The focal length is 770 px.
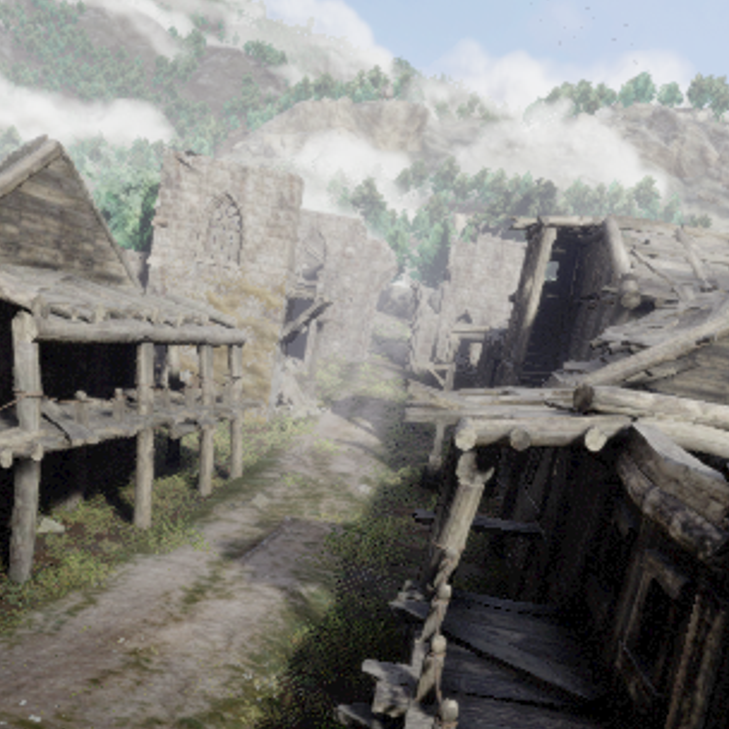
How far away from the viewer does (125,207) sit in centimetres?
4286

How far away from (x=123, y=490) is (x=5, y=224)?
7.85 metres

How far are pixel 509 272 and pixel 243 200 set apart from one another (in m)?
28.7

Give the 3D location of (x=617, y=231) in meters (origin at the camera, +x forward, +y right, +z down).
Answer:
(26.91, 8.92, -4.57)

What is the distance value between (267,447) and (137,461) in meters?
12.4

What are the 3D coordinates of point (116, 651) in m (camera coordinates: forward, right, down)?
(12.25, -3.97, 4.65)

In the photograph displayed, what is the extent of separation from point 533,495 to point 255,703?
8.79 m

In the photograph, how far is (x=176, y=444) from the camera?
1061 inches

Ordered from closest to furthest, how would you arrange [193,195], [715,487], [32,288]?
[715,487], [32,288], [193,195]

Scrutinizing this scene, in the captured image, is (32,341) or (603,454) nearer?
(603,454)

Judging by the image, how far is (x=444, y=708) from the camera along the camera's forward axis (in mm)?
6627

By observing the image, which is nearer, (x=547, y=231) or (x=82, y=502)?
(x=82, y=502)

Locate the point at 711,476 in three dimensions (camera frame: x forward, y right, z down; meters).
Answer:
(7.20, 3.40, 1.10)

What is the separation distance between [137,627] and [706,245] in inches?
899

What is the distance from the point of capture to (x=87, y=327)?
1696 centimetres

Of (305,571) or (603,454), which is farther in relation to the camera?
(305,571)

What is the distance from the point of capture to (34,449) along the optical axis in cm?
1458

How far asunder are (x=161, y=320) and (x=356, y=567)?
26.9ft

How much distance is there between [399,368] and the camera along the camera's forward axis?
197ft

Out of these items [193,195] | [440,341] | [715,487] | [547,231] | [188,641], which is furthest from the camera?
[440,341]

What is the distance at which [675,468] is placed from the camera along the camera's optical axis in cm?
827

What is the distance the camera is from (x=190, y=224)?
116ft

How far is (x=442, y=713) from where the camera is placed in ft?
21.7
